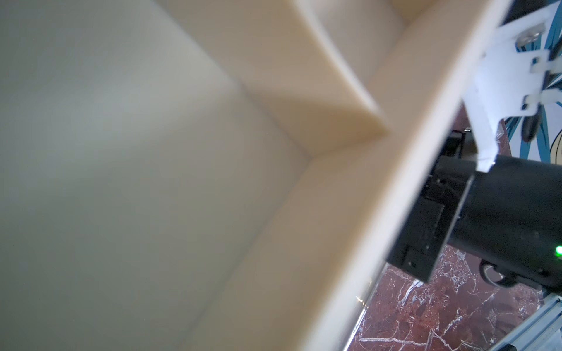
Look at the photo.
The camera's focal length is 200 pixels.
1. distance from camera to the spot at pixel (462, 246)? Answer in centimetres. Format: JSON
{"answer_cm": 11}
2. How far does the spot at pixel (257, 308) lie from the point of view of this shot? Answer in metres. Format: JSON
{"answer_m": 0.07}
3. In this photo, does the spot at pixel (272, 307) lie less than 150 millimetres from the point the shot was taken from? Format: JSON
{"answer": true}
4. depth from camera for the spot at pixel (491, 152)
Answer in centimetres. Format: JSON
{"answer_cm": 10}
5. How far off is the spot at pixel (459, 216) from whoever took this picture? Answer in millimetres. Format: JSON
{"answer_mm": 105}
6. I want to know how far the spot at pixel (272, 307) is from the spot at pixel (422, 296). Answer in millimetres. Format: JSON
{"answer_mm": 423}
